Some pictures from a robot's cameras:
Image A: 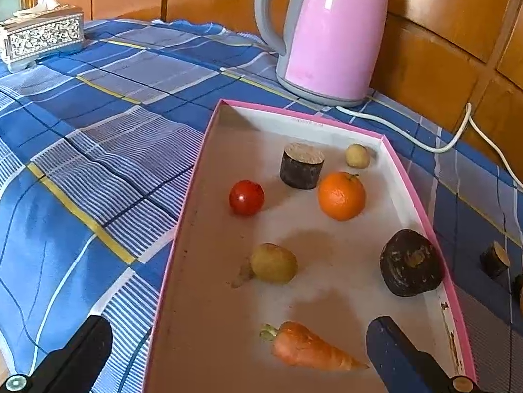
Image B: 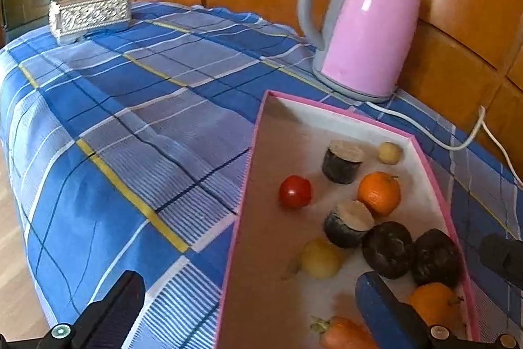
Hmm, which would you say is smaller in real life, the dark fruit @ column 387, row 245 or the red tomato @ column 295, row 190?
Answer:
red tomato
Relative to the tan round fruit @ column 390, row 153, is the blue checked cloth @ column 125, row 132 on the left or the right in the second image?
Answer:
left
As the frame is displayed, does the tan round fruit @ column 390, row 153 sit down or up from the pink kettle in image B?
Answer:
down
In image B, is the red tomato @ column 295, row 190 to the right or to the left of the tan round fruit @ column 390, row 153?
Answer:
left
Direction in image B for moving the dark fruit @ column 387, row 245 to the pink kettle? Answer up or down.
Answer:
up
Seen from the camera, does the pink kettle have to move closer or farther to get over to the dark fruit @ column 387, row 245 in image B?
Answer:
closer
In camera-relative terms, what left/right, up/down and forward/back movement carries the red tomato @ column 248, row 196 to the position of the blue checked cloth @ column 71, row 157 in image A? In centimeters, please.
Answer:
16 left, 4 up, 3 forward
